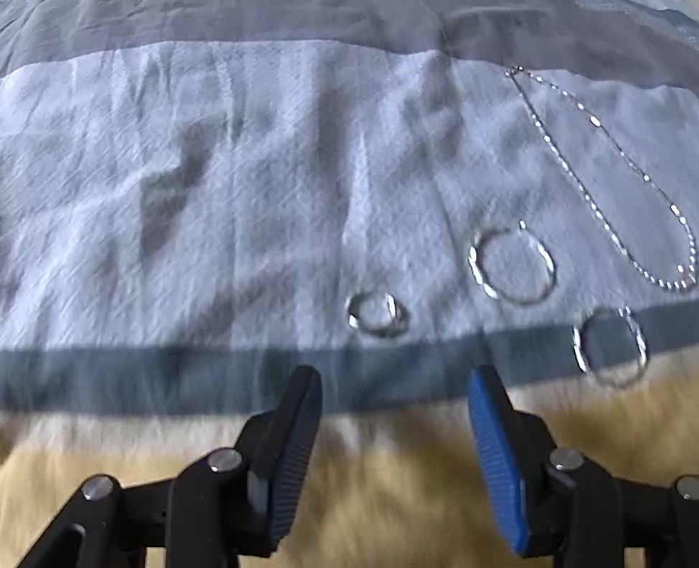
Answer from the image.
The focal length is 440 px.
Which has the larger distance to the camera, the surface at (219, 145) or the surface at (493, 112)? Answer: The surface at (493, 112).
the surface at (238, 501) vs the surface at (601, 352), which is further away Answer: The surface at (601, 352).
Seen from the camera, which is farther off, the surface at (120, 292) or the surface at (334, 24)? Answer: The surface at (334, 24).
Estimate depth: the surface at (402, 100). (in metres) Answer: 0.220 meters.
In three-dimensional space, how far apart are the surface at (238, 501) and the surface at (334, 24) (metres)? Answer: 0.272 meters.
